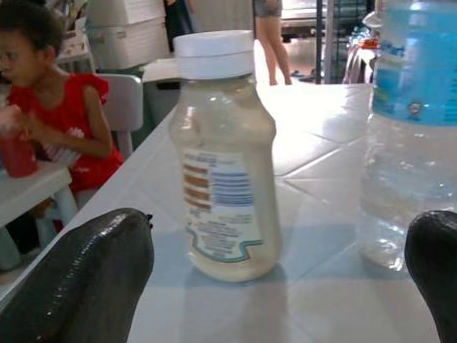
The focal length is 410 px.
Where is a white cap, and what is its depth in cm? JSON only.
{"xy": [213, 55], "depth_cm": 19.7}
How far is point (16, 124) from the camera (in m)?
1.030
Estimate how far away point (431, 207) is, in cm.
22.4
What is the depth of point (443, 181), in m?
0.216
